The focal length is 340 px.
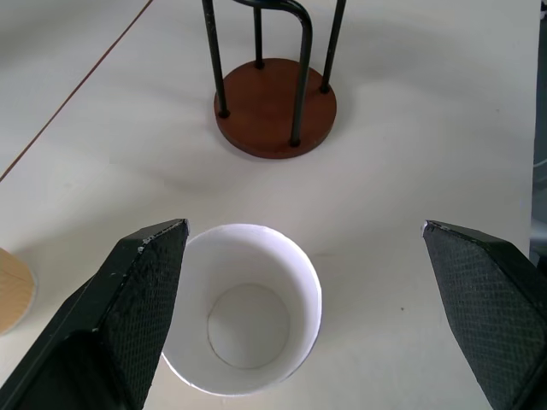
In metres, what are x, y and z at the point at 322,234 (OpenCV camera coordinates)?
(0.036, 0.021, 0.244)

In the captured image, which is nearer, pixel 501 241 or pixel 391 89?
pixel 501 241

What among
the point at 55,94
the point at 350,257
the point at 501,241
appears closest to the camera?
the point at 501,241

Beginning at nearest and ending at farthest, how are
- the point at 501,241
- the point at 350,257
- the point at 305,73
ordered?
the point at 501,241, the point at 305,73, the point at 350,257

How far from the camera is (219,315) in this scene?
21.4 cm

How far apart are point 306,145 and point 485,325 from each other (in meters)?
0.205

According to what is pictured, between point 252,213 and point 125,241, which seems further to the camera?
point 252,213

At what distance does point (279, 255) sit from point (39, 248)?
176mm

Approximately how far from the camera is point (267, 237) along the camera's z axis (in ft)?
0.507

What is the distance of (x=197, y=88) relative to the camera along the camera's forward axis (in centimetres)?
29.2

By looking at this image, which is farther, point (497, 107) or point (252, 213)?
point (497, 107)

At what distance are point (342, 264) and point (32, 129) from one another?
0.870 ft

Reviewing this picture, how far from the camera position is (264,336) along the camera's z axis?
0.683 ft

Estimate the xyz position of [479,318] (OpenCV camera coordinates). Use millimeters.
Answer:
(46, 25, 74)

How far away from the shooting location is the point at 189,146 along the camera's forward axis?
0.880ft

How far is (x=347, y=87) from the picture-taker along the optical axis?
0.981 ft

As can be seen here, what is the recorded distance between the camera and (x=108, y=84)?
291mm

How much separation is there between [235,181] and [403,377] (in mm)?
175

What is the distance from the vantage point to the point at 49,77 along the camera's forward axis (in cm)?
29.2

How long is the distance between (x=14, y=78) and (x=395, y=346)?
1.218ft

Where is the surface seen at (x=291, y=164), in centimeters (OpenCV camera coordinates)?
(1.5, -3.3, 26.6)

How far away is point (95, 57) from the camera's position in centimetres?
30.3

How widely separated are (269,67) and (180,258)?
23.7 cm
